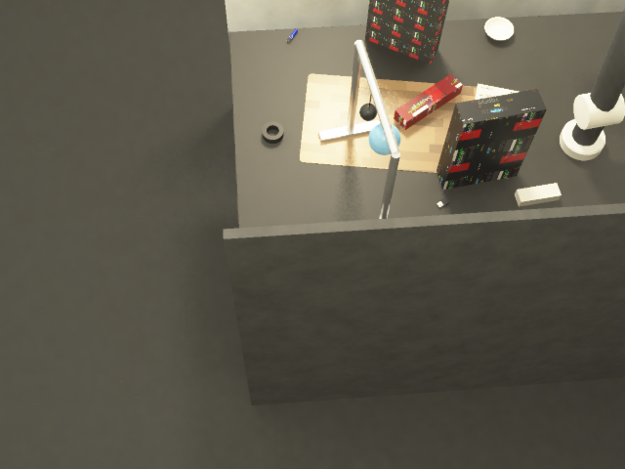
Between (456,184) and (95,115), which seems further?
(95,115)

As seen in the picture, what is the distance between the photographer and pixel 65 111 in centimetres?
294.2

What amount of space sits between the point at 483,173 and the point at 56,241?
1.398 m

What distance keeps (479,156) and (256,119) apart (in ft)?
1.905

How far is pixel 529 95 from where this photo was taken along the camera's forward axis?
74.46 inches

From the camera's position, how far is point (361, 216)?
2075mm

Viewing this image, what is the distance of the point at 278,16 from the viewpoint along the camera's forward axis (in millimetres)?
2546

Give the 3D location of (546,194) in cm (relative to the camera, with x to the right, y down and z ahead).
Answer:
(56.9, -9.6, 208.4)

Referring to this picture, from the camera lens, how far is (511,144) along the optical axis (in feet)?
6.493

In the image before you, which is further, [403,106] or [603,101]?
[403,106]

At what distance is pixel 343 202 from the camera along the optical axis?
2.091 meters

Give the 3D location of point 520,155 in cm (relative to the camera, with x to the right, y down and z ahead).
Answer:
(49.5, -18.7, 204.0)

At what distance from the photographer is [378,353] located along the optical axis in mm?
2157

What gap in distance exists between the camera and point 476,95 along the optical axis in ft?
7.302

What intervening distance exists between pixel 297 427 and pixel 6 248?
108.3cm

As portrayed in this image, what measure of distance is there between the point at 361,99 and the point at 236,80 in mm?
332

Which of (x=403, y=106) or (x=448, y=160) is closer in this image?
(x=448, y=160)
